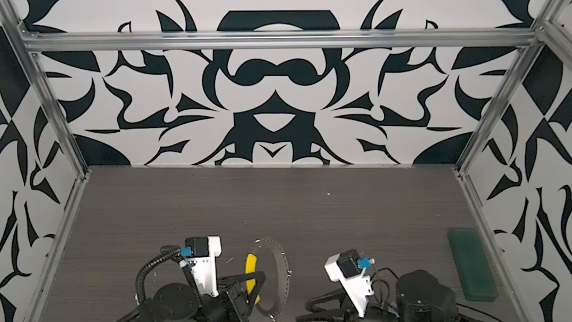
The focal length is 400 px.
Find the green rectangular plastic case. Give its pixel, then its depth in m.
(470, 251), 1.034 m
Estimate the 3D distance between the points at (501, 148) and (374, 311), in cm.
78.2
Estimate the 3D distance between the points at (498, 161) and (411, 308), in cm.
80.5
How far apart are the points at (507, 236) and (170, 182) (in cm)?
95.4
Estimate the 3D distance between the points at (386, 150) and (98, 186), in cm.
89.0
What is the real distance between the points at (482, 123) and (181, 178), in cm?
88.3
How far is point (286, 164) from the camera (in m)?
1.25
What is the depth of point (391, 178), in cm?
125.2
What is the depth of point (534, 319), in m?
0.97
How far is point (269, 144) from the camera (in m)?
1.21
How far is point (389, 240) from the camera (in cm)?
106.8
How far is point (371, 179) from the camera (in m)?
1.23
